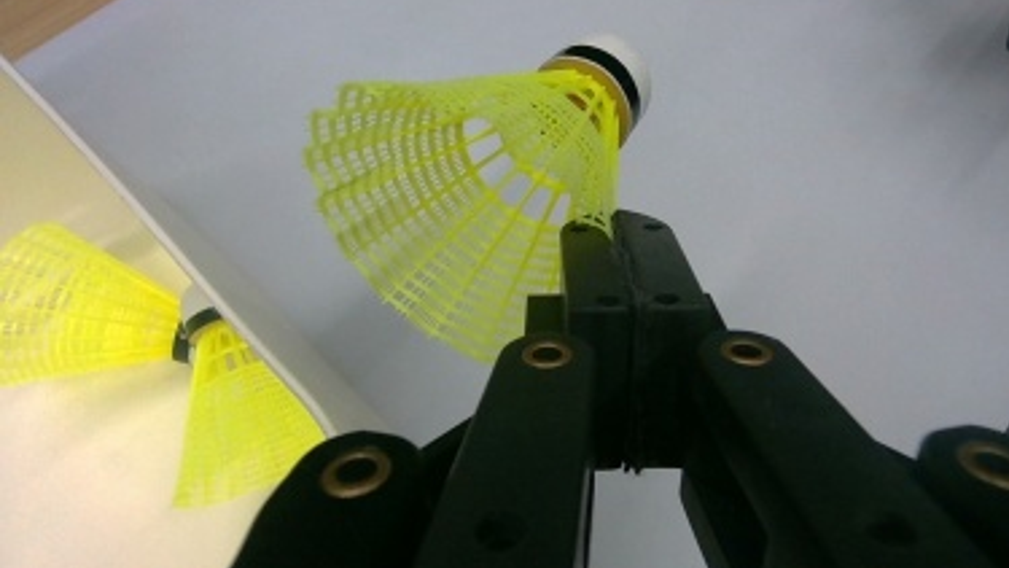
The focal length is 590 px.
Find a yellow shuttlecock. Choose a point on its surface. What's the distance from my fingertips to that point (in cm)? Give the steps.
Where the fingertips would meet: at (596, 260), depth ~ 10.8 cm
Yellow shuttlecock: at (90, 318), depth ~ 22.0 cm
Ahead = object depth - fingertip depth = 22.0 - 10.8 = 11.2 cm
Right of the fingertips ~ -18.7 cm
Down from the fingertips ~ 1.7 cm
Total distance = sqrt(ahead**2 + right**2 + down**2) = sqrt(11.2**2 + (-18.7)**2 + 1.7**2) = 21.9 cm
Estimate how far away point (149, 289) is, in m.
0.235
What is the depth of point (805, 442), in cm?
6.1
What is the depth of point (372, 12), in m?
0.337
